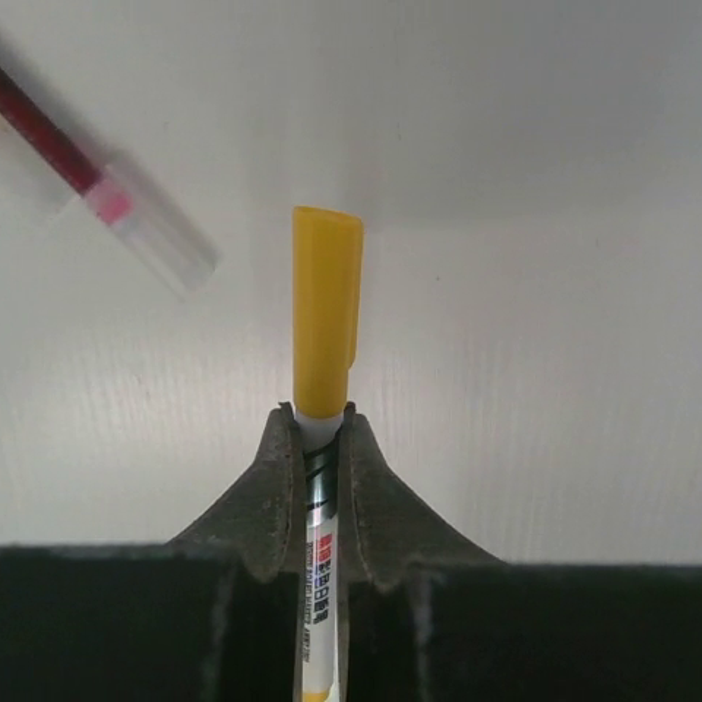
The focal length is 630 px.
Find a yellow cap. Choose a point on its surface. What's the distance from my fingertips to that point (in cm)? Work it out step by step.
Where the fingertips would meet: at (324, 422), depth ≈ 14.9 cm
Yellow cap: at (328, 233), depth ≈ 11.5 cm
Ahead = object depth − fingertip depth = 11.5 − 14.9 = -3.4 cm
Right of the fingertips ≈ 0.1 cm
Down from the fingertips ≈ -3.8 cm
Straight-line distance = √(ahead² + right² + down²) = √((-3.4)² + 0.1² + (-3.8)²) = 5.1 cm
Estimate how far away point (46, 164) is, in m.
0.19
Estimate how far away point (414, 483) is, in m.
0.23
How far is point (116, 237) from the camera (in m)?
0.20
